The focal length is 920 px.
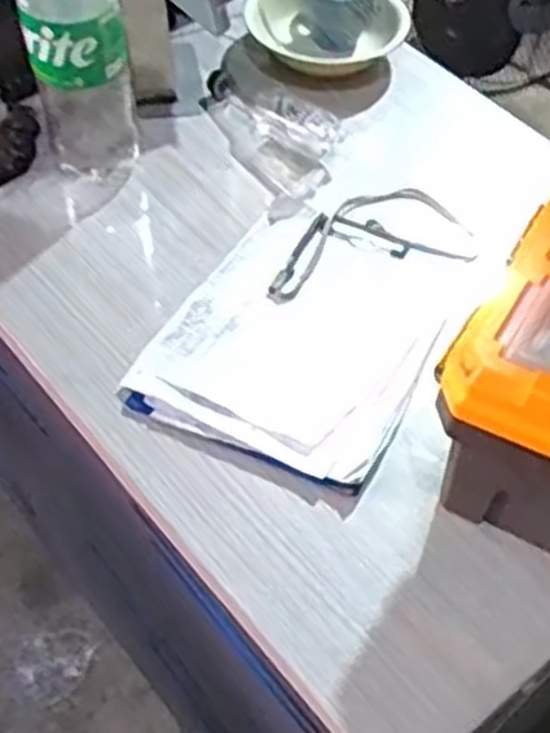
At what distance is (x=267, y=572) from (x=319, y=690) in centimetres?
10.9

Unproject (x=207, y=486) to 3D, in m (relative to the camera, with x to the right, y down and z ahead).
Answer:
(-0.058, 0.107, 0.812)

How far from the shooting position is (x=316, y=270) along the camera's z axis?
0.973 metres

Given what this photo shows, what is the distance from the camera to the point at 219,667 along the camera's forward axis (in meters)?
1.557

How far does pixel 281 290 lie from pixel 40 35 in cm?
33.3

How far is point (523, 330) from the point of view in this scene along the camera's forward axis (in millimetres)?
646

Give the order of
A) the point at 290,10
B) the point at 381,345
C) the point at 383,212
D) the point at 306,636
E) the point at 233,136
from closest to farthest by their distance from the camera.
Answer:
the point at 306,636
the point at 381,345
the point at 383,212
the point at 233,136
the point at 290,10

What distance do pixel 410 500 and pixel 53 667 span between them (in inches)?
41.65

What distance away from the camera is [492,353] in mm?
637

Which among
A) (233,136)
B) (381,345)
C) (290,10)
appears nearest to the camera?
(381,345)

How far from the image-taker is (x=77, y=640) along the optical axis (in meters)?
1.657

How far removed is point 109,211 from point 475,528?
55.8cm

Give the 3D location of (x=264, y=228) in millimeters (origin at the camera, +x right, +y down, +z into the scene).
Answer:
(-10, -152, 1022)

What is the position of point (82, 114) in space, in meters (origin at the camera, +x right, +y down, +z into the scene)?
(-0.227, -0.299, 1.125)

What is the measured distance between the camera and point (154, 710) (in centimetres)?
158.1

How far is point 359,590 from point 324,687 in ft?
0.280

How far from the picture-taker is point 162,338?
0.896 meters

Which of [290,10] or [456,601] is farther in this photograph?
[290,10]

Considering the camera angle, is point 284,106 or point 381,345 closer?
point 381,345

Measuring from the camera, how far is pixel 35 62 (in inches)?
37.44

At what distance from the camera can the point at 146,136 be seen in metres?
1.153

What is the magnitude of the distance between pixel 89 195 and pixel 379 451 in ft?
1.593

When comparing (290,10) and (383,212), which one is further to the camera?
(290,10)
